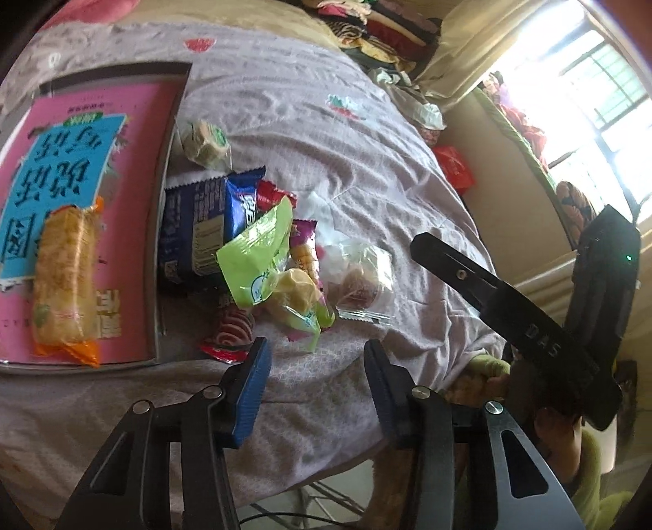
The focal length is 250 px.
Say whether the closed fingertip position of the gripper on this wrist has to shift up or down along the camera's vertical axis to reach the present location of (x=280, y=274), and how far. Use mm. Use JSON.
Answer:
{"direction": "up", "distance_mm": 38}

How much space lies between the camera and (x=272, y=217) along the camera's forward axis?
5.17 inches

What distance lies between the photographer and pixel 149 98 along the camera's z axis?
0.164 m

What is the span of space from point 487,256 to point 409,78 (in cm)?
147.7

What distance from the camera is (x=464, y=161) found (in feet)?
4.266

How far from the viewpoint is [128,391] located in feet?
0.341

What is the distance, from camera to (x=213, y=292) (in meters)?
0.142

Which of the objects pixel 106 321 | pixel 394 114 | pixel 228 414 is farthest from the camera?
pixel 394 114

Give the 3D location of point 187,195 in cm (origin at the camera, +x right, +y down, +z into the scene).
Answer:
(-7.8, -4.9, 12.7)

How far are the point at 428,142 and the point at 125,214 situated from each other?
1.590 meters

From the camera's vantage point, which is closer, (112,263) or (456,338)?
(112,263)

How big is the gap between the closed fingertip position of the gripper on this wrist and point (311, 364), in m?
0.031

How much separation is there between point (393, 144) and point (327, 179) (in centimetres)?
16.5

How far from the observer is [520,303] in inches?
3.31

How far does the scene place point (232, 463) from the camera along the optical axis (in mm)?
126

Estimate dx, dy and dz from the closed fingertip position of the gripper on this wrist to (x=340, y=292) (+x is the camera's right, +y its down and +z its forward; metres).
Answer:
(0.014, -0.025, 0.052)

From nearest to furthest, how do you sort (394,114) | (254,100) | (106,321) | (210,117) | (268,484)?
(106,321) → (268,484) → (210,117) → (254,100) → (394,114)

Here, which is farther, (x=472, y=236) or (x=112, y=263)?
(x=472, y=236)

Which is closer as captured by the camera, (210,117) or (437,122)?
(210,117)

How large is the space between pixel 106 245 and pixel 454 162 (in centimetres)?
164.2

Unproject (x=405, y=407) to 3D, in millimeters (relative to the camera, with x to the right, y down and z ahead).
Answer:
(27, 41, 69)

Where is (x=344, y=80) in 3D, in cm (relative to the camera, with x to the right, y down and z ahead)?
(4.8, -39.9, 38.7)

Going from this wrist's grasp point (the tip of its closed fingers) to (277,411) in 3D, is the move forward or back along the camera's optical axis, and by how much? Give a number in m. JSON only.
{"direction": "forward", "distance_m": 0.020}

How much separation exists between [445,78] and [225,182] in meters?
1.824

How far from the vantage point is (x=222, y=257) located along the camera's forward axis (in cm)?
9.7

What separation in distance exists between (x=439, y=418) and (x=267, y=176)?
203 millimetres

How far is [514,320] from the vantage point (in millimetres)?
85
